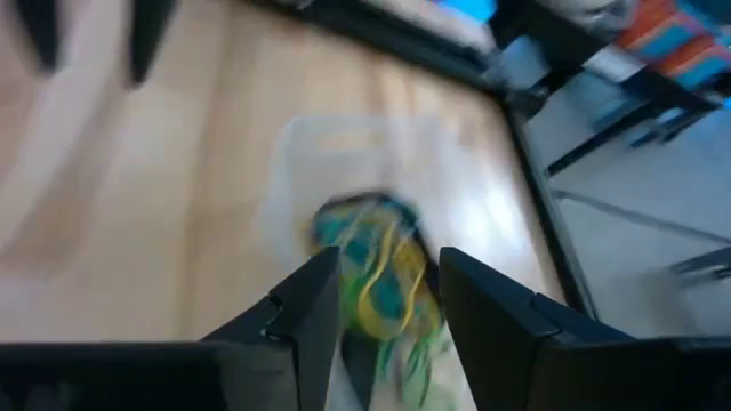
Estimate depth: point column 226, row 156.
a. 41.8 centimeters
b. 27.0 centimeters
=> b. 27.0 centimeters
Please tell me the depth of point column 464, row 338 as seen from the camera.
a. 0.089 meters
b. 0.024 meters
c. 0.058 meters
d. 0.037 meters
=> a. 0.089 meters
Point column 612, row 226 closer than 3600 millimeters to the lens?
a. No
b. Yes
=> b. Yes
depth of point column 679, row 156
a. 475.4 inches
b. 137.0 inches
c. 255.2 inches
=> b. 137.0 inches
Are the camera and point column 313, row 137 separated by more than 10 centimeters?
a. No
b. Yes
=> b. Yes
